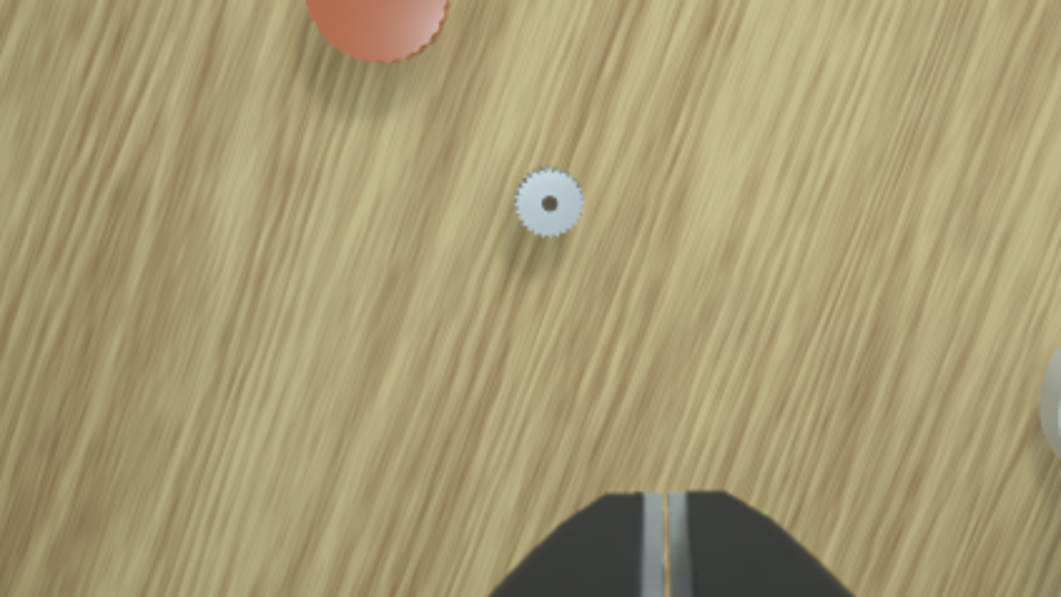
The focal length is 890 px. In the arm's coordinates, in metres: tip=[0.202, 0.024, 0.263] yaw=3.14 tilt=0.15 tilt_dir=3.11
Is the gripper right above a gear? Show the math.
Gear: at (548, 214)
Going straight down, the gripper lands at: (562, 194)
Offset right in the image: about -0.006 m
Offset up in the image: about -0.008 m
Image right, in the arm's axes = (cos(yaw), sin(yaw)) = (cos(3.14), sin(3.14)) = (-1.000, 0.002)
Image up, in the arm's axes = (-sin(yaw), cos(yaw)) = (-0.002, -1.000)
Move = offset right * image right + offset up * image up = -0.006 * (-1.000, 0.002) + (-0.008) * (-0.002, -1.000) = (0.006, 0.008) m
Target = tip + move = (0.202, 0.024) + (0.006, 0.008) = (0.208, 0.032) m
Length of the move = sqrt(0.006^2 + 0.008^2) = 0.010 m
Lined up (within 0.02 m)? 0.010 < 0.02, so yes
